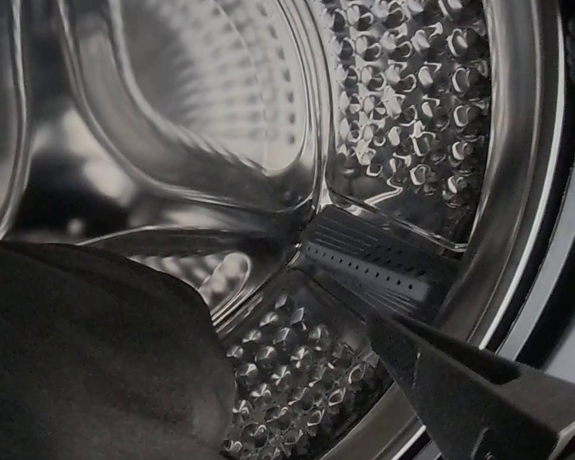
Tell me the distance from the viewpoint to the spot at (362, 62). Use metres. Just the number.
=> 0.227
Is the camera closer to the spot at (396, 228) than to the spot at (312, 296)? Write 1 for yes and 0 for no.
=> 1
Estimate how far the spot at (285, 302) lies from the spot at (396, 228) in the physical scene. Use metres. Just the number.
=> 0.129
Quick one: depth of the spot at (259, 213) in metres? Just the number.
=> 0.290
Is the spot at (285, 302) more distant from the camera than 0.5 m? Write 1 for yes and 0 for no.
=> 0
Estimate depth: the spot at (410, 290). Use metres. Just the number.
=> 0.219
